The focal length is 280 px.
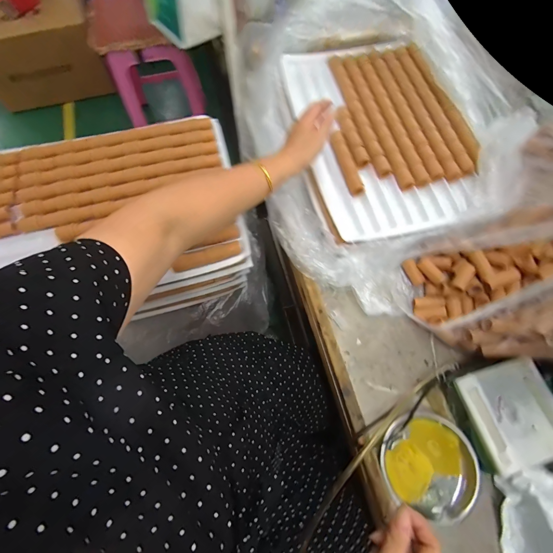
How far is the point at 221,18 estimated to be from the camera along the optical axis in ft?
1.726

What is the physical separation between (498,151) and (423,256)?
0.683ft

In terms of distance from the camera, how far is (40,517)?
135 millimetres

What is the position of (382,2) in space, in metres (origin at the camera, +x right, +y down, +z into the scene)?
(0.205, -0.528, 0.540)

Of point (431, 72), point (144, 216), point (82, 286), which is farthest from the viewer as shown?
point (431, 72)

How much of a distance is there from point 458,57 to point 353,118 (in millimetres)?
230

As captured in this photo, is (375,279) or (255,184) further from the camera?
(375,279)

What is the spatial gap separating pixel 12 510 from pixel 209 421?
0.217 m

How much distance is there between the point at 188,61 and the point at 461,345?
53.83 inches

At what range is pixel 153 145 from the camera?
1.718 ft

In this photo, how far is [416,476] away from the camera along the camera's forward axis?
1.287 ft

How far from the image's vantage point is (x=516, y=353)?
404mm

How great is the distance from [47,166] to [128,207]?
1.142ft

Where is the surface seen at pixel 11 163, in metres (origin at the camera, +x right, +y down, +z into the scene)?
(-0.477, -0.204, 0.506)

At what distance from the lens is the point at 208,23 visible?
527 mm

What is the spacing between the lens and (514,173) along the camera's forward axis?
1.479ft

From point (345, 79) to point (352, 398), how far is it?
1.974ft

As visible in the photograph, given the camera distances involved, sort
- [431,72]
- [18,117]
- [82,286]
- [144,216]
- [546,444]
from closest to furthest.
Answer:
[82,286], [144,216], [546,444], [431,72], [18,117]

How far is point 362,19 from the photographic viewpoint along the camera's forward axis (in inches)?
22.34

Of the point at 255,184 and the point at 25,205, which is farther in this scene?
the point at 25,205

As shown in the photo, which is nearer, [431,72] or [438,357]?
[438,357]

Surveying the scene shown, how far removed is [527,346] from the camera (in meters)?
0.399

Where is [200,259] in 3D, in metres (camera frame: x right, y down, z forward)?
(-0.123, -0.027, 0.453)
